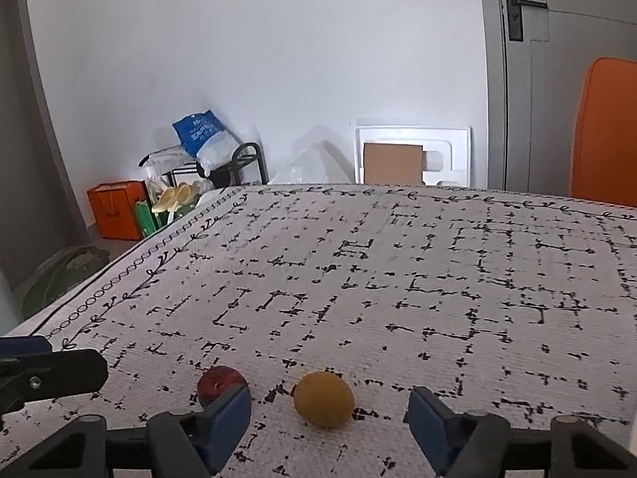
Find the true width of the small yellow-brown fruit at column 324, row 397. -> about 28 millimetres
What's the distance from my viewpoint to the small yellow-brown fruit at column 324, row 397? -> about 182 millimetres
